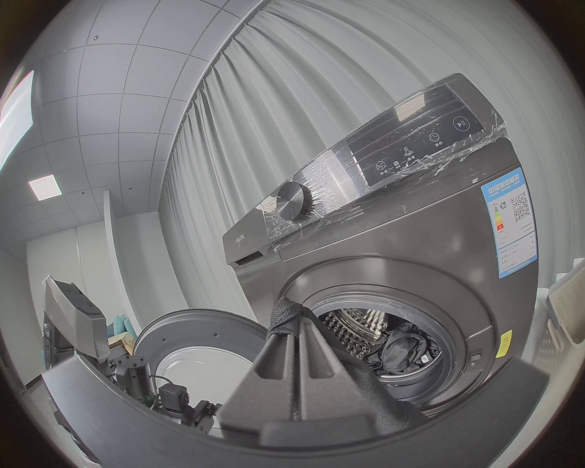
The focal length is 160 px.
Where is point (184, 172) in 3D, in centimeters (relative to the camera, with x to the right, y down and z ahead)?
(-148.2, -83.0, 180.5)

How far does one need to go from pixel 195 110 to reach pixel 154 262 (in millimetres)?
3419

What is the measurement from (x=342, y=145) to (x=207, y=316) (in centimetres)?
42.1

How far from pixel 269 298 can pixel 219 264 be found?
138.3 centimetres

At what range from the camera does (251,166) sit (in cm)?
102.2

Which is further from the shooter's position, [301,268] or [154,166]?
[154,166]

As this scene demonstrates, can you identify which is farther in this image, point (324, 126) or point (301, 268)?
point (324, 126)

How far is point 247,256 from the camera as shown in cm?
35.3

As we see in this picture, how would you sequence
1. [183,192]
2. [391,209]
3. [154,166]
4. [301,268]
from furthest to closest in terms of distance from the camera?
[154,166] → [183,192] → [301,268] → [391,209]

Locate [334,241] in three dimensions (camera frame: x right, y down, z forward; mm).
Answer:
(58, 12, 221)

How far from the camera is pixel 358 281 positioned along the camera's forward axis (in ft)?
0.73

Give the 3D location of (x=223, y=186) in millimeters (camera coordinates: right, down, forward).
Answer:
(-580, -384, 1215)

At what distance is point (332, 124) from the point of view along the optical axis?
25.82 inches

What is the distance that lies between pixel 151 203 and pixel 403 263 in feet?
15.84

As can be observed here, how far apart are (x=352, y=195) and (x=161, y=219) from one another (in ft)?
15.52

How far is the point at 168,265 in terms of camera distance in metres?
3.17

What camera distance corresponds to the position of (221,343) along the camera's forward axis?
29.6 centimetres

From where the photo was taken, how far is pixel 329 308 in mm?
256

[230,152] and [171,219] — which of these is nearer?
[230,152]

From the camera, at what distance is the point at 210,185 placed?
1.37 meters

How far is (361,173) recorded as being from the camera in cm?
17.4

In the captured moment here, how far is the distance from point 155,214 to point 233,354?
4797 mm

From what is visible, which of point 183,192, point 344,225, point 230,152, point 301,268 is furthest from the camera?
point 183,192
